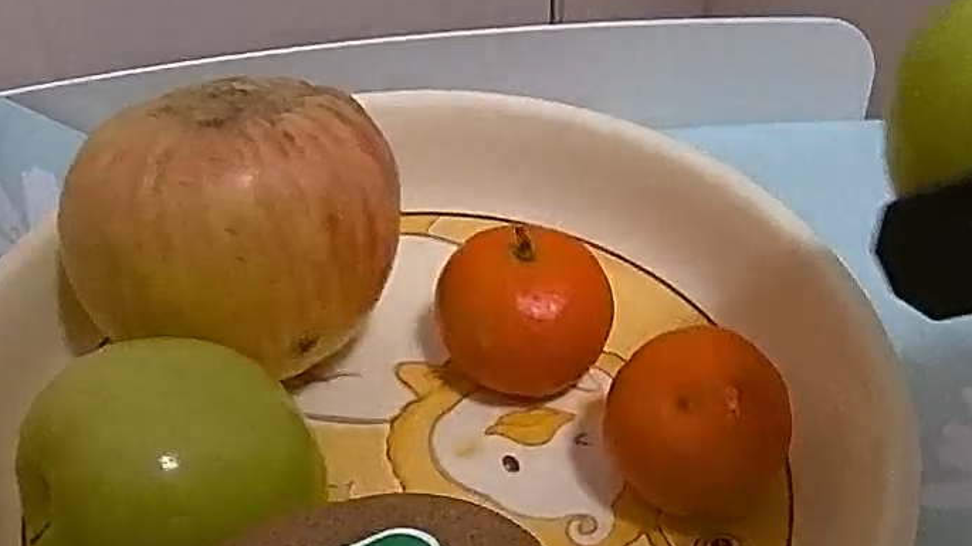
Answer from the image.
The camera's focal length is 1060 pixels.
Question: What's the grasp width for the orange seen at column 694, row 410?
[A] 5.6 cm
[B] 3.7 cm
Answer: [B]

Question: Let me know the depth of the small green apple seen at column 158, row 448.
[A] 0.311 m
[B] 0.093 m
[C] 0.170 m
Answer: [C]

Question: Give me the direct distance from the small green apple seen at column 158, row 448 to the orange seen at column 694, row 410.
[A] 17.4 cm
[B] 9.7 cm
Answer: [B]

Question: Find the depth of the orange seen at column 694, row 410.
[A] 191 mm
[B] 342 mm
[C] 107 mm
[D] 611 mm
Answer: [A]

